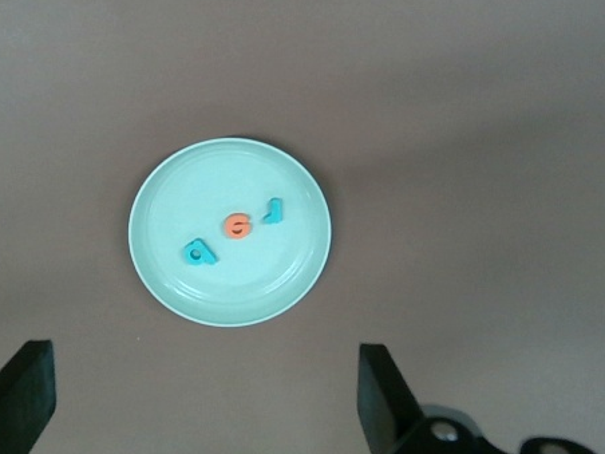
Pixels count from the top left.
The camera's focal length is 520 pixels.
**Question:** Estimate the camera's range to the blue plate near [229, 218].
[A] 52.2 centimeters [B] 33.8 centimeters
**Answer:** A

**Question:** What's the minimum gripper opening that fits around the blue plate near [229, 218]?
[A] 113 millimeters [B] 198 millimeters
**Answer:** B

